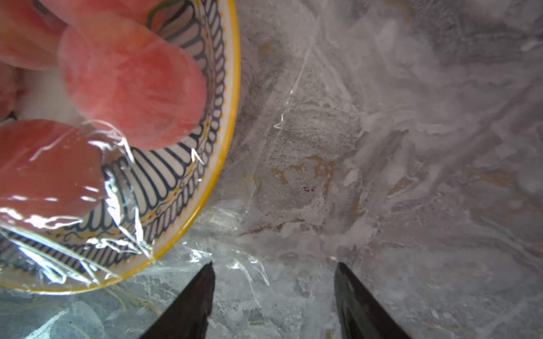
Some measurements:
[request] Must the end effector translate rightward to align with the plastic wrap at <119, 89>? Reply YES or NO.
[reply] NO
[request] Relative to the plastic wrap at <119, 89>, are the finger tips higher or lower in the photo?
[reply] lower
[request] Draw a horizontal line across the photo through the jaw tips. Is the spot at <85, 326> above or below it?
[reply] below
